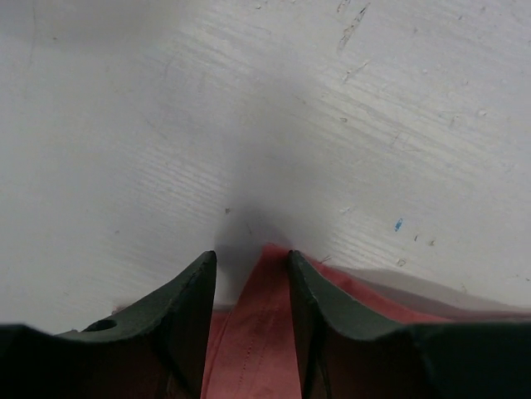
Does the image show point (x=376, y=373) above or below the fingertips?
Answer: Below
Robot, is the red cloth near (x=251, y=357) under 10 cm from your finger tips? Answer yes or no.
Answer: Yes
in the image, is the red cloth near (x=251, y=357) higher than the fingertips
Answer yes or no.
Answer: No
